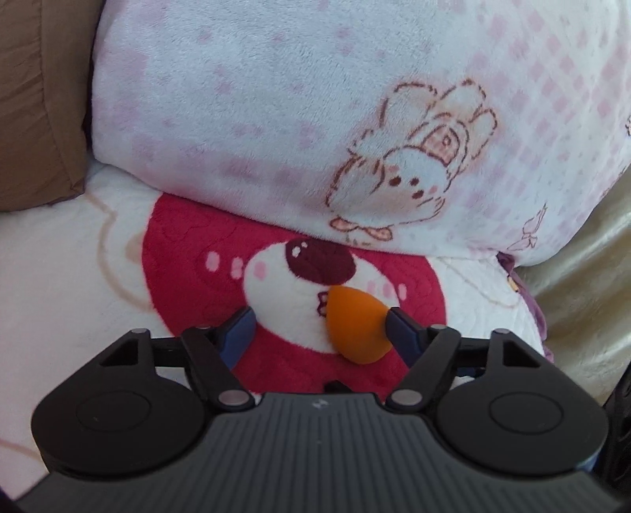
> Work out how much farther pixel (282,221) lies from the camera than pixel (114,109) does.
Around 8.0cm deeper.
> distance from pixel (385,69) to pixel (429,397)?
They're about 13.2cm apart.
> Pixel (385,69) — depth?
The camera is 11.8cm from pixel (385,69).
> Depth of pixel (248,254) from the viewer?
The depth is 17.0cm.
> Judging by depth only, is pixel (402,166) nearer to the viewer than pixel (168,142)?
no
> depth of pixel (429,397)
Approximately 6.0cm.
